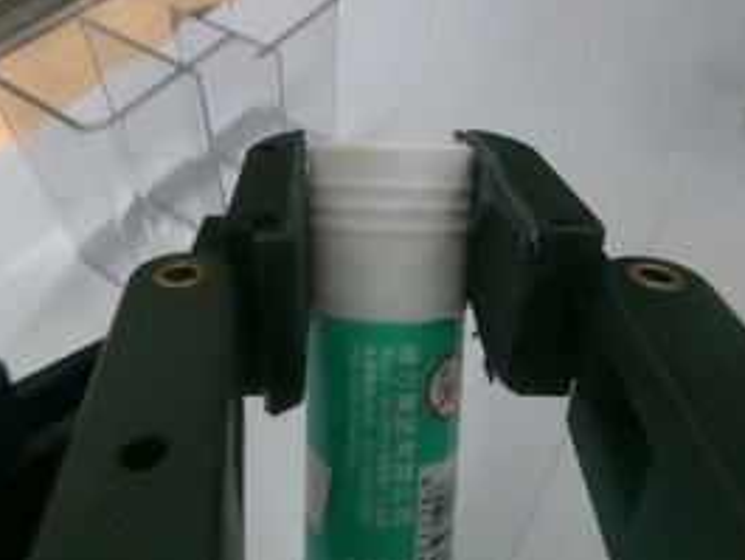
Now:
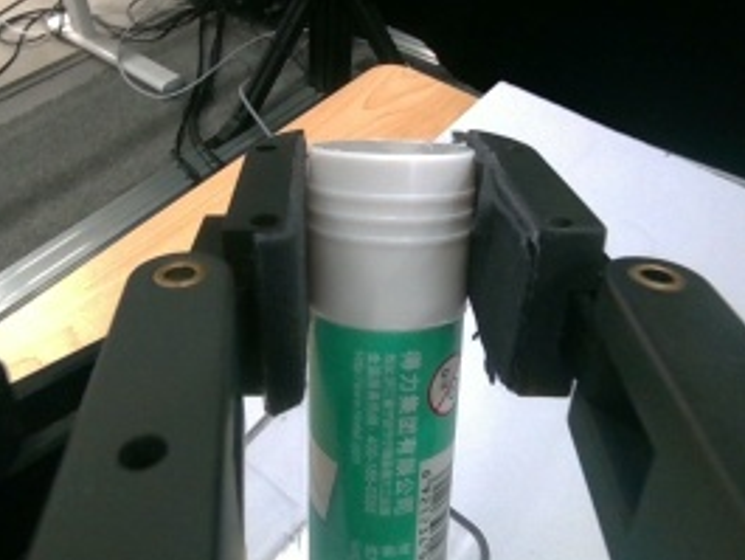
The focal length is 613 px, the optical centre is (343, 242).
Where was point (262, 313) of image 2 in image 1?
on the gripper
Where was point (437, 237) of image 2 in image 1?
moved
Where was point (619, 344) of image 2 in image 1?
on the gripper
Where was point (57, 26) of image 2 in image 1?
out of view
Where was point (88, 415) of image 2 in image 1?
on the gripper
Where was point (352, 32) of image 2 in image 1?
out of view
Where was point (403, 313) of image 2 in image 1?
moved
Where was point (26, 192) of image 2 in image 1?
hidden
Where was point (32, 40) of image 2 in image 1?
out of view
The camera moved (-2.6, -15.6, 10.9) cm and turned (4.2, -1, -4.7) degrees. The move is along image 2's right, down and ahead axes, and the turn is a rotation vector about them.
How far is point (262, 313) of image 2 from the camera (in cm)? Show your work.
Match in image 1: it moves with the camera, so can't triangulate
Depth ≈ 8.3 cm
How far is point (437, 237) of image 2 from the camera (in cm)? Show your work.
Match in image 1: it moved, so can't triangulate
Depth ≈ 9.6 cm
